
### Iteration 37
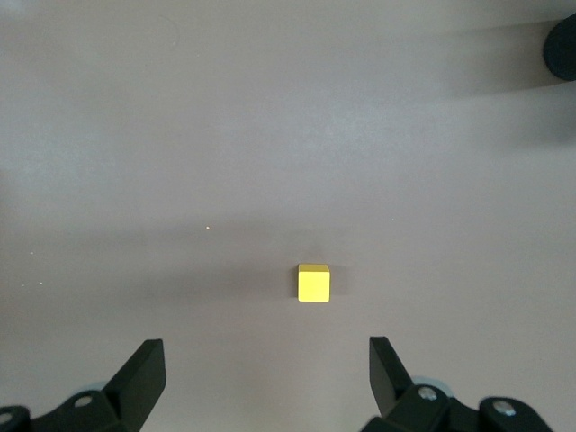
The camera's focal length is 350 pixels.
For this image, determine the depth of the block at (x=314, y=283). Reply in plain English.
Approximately 55.4cm.

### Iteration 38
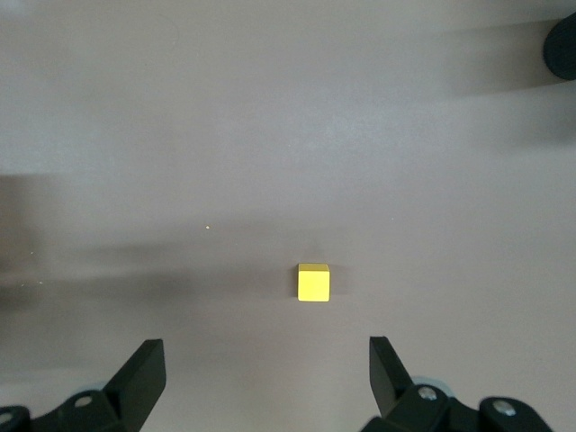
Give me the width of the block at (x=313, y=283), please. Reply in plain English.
About 5.1cm across.
